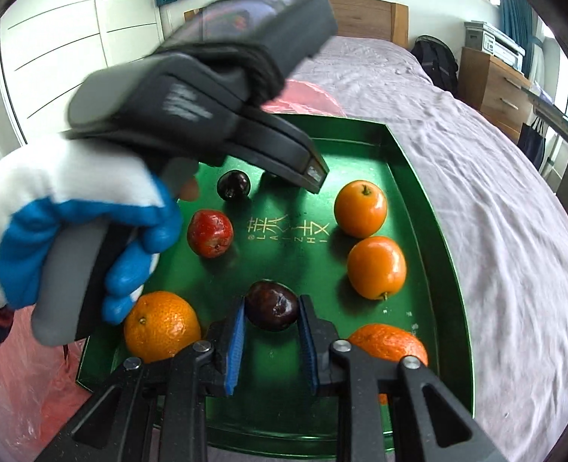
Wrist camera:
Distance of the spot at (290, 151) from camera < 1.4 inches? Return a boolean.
false
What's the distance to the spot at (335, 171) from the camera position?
Estimated at 22.6 centimeters.
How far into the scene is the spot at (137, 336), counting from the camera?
That's 8.9 centimeters.
